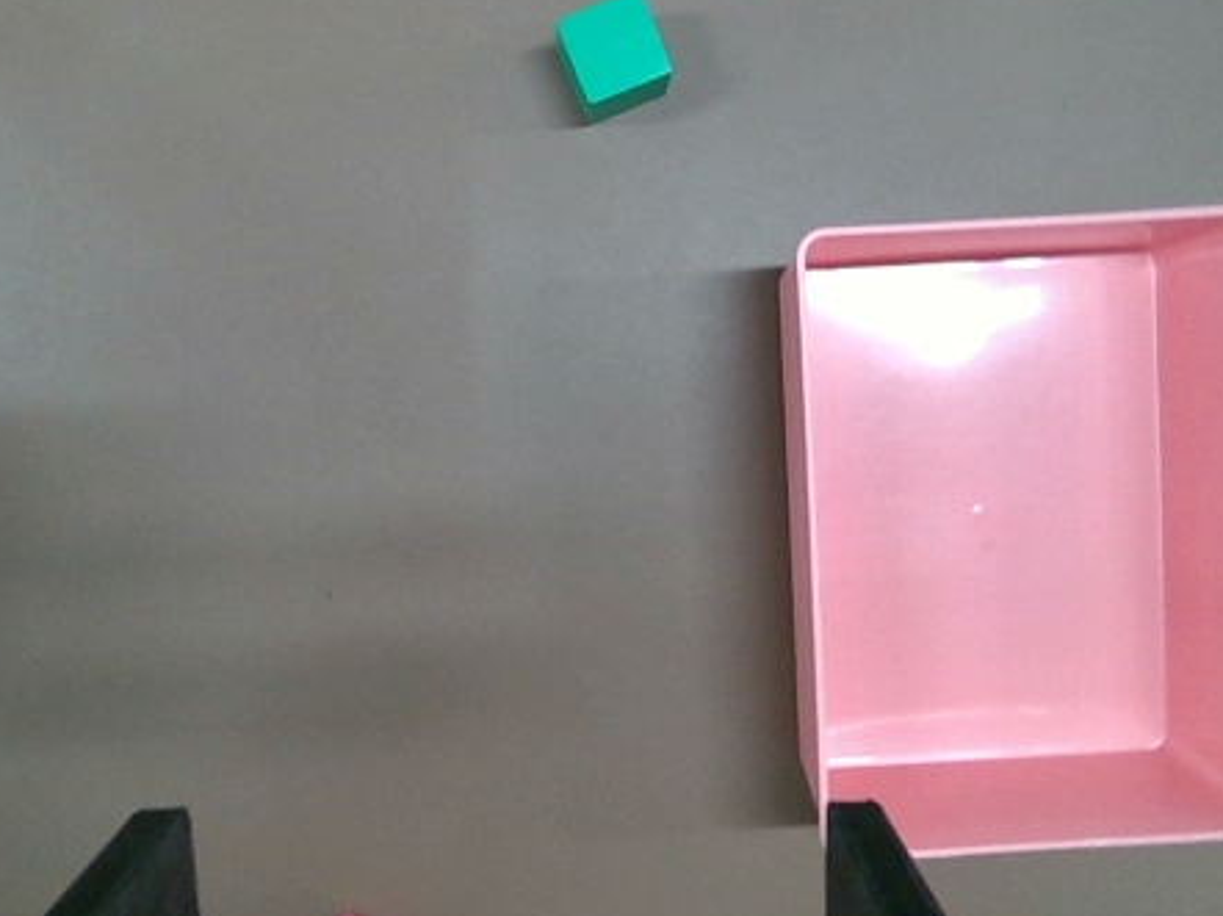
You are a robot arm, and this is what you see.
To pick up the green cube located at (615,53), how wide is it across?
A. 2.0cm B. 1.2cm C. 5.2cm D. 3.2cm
C

